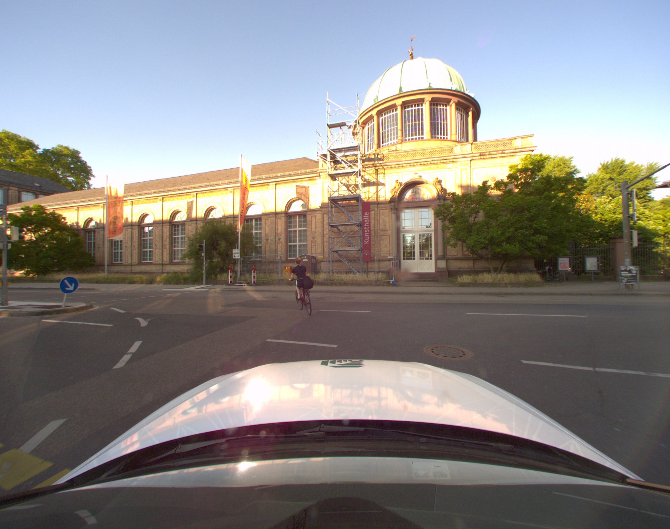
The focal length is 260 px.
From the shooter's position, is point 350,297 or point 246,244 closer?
point 350,297

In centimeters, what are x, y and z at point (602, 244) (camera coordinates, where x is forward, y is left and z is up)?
(1934, -2011, 149)

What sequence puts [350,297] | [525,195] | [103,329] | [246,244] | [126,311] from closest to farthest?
[103,329] → [126,311] → [350,297] → [525,195] → [246,244]

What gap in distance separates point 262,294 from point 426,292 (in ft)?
29.6

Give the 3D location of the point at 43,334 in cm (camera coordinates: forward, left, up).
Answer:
(596, 648, -154)

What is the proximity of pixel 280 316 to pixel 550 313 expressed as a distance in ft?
25.9

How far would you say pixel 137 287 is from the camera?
21.2 metres

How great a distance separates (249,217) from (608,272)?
3148cm

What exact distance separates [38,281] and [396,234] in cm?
3641

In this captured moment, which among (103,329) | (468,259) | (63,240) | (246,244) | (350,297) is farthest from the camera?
(63,240)

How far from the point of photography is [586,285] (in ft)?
51.4

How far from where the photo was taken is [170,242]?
30.1 meters

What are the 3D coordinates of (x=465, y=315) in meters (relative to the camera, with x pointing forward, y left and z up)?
(7.50, -3.77, -1.44)

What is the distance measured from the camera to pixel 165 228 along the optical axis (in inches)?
1182

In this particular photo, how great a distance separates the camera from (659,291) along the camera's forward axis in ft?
41.5

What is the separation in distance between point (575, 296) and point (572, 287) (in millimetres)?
3553

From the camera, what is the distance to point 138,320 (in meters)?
7.46

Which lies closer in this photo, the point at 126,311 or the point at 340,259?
the point at 126,311

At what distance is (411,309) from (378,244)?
1356 cm

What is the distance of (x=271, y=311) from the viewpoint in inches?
342

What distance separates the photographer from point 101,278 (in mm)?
25401

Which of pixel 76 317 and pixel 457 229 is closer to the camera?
pixel 76 317

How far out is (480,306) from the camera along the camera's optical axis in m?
9.12
